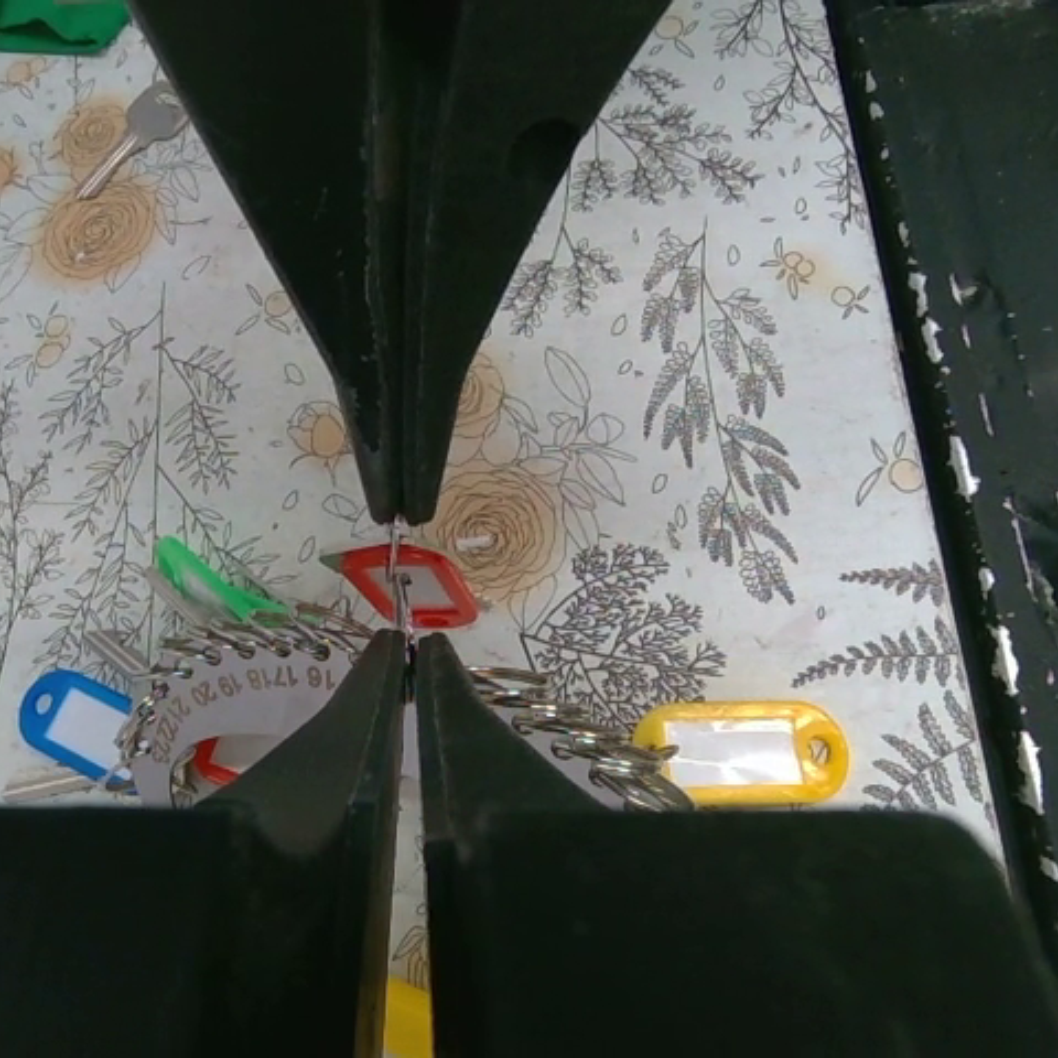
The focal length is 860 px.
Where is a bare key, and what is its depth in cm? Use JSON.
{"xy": [155, 115], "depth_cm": 29.3}
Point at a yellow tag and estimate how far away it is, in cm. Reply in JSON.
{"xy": [748, 754], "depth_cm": 18.9}
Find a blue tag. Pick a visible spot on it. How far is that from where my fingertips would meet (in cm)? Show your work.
Where the fingertips would meet: at (406, 647), depth ≈ 14.9 cm
Blue tag: at (73, 715), depth ≈ 22.4 cm
Ahead = object depth - fingertip depth = 22.4 - 14.9 = 7.5 cm
Right of the fingertips ≈ -8.9 cm
Down from the fingertips ≈ 2.7 cm
Total distance = sqrt(ahead^2 + right^2 + down^2) = sqrt(7.5^2 + (-8.9)^2 + 2.7^2) = 11.9 cm
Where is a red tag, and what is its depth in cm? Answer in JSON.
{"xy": [439, 596], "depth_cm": 17.6}
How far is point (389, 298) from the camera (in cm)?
10.9
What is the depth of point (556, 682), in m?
0.20
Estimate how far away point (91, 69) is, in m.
0.31
